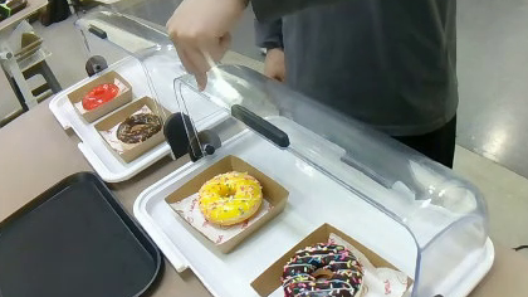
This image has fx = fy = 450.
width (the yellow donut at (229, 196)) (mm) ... 92
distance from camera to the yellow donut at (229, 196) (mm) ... 640
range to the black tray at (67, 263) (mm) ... 635
